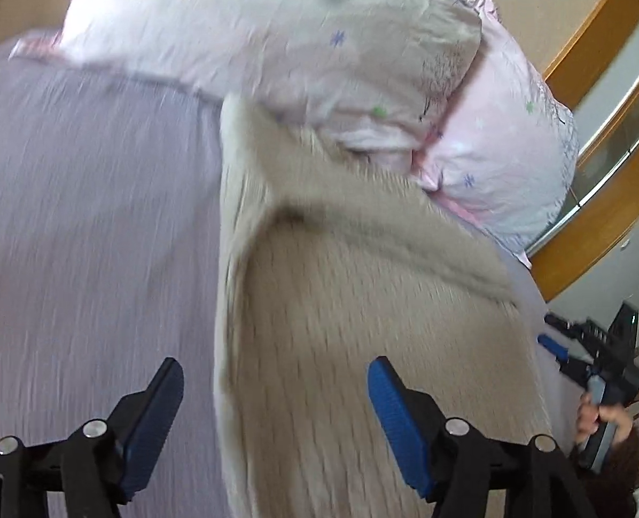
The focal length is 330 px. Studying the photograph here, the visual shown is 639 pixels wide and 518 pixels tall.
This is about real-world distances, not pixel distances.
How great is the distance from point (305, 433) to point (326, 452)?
0.02 meters

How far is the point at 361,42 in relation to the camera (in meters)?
0.34

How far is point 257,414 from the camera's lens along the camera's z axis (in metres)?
0.14

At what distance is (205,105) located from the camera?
324 mm

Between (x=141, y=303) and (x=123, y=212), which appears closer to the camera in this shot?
(x=141, y=303)

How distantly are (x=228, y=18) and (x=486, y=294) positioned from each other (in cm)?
46.6

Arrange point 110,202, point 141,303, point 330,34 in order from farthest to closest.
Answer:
point 330,34, point 110,202, point 141,303

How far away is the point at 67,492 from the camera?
38 mm

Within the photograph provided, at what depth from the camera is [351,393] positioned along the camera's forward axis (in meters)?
0.18

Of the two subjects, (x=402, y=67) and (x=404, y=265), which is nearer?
(x=404, y=265)

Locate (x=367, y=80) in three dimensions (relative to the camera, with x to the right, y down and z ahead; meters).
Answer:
(0.068, -0.232, 0.381)

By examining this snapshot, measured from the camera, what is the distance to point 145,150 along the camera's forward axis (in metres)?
0.22

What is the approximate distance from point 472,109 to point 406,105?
6.24 inches

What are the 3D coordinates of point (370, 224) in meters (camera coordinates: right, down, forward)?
(0.050, -0.034, 0.317)

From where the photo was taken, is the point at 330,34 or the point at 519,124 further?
the point at 519,124

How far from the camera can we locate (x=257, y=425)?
0.14 meters

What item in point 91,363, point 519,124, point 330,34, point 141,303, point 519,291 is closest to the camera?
point 91,363

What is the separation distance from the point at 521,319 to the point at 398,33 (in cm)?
47.2

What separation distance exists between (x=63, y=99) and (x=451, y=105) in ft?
1.84

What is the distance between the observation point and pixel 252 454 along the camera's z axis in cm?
12.5

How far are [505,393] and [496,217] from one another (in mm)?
447

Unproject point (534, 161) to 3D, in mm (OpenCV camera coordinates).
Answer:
(442, -203, 542)

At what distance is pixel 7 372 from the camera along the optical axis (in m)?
0.09
